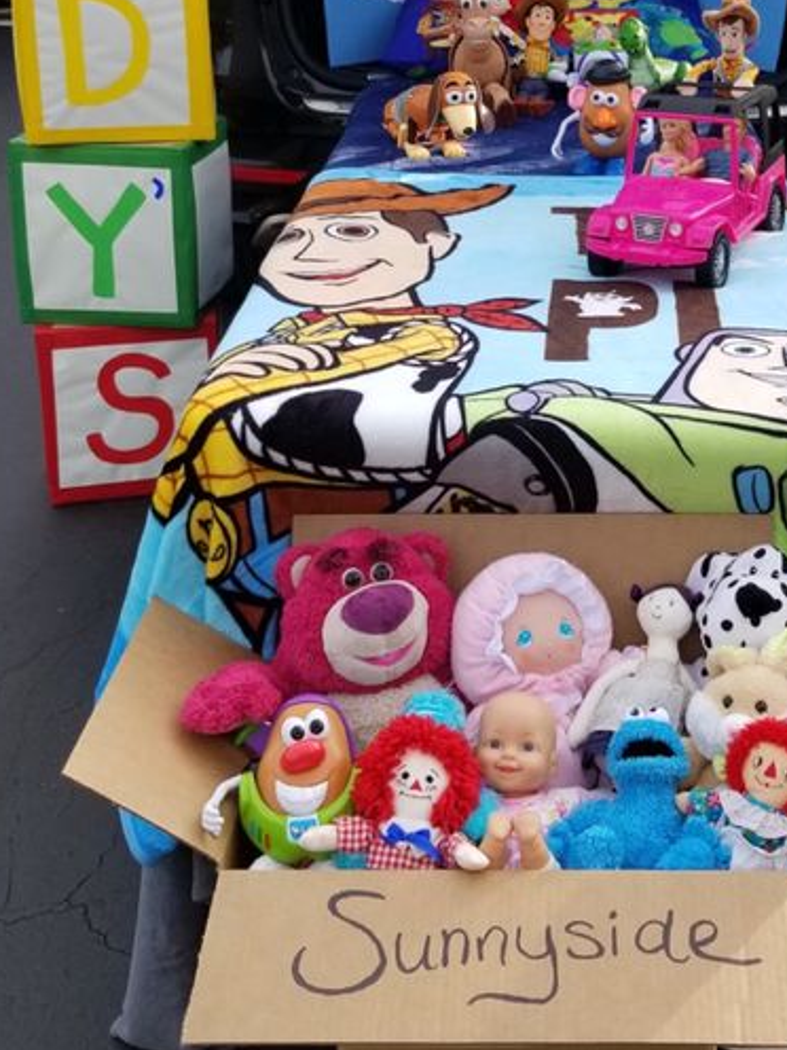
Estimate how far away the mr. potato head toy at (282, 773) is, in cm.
224.4
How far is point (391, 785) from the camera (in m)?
2.20
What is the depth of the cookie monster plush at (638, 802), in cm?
220.9
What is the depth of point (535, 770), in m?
2.32
